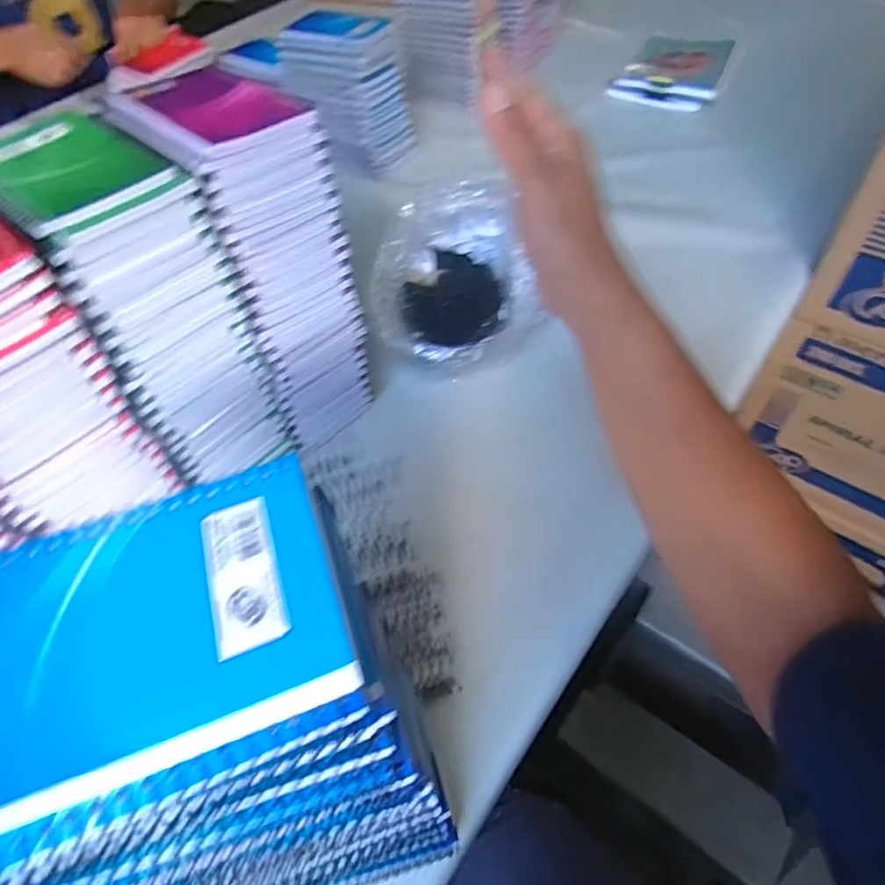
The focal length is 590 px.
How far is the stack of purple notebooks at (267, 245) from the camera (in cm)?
48.3
